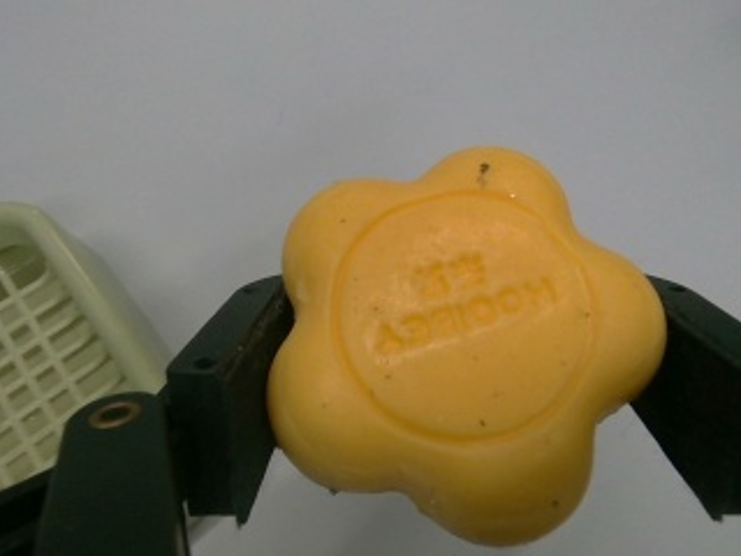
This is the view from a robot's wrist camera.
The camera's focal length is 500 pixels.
Camera distance of the flower-shaped yellow soap, in inches?
2.6
Width across the flower-shaped yellow soap, please. In inches, please.
2.2
